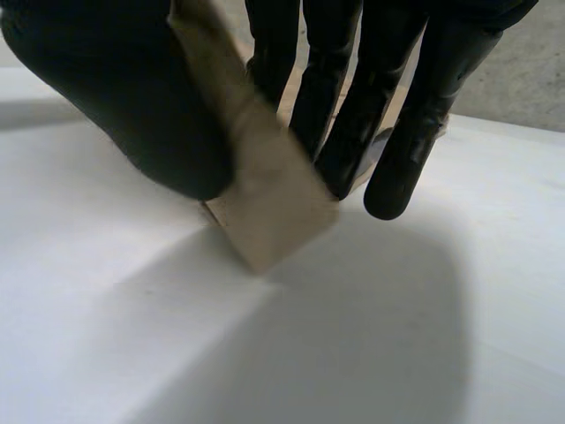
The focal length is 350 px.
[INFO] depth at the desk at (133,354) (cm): 15.1
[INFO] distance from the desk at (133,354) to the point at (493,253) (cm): 22.0
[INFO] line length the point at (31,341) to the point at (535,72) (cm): 63.8
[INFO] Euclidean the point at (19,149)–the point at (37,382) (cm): 26.6
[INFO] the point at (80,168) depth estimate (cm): 29.3
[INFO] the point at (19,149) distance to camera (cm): 32.2
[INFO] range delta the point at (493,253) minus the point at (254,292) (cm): 4.1
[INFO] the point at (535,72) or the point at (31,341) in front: point at (31,341)
